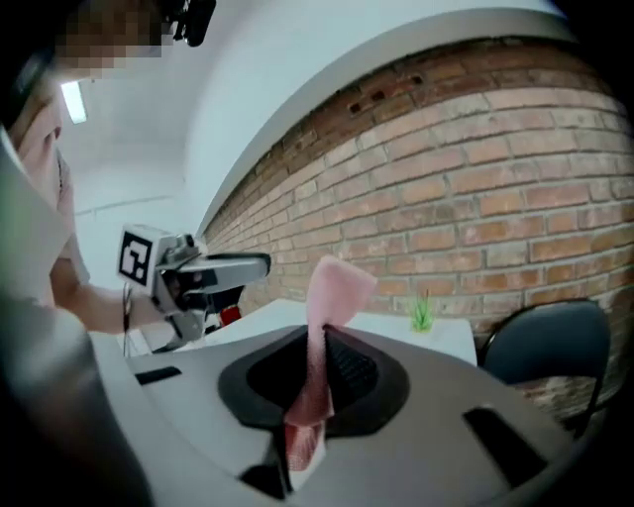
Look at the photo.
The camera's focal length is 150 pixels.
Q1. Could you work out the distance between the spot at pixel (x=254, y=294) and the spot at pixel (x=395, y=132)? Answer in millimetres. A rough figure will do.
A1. Estimated: 1161 mm.

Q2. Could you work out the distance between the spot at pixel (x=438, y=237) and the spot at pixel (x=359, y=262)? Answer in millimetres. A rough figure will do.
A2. Estimated: 231 mm.

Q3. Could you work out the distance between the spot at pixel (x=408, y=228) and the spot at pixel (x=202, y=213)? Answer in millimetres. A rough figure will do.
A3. Estimated: 1476 mm.

